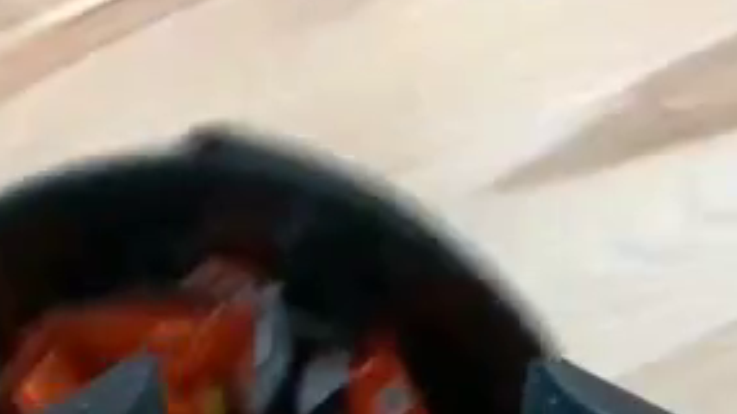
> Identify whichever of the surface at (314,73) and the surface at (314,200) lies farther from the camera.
the surface at (314,73)
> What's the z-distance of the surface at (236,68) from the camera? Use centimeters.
roughly 26.3 cm
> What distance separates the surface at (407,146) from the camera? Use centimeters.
roughly 27.0 cm
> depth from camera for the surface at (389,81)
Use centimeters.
roughly 27.2 cm
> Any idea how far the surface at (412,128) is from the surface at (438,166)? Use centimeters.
roughly 1.5 cm
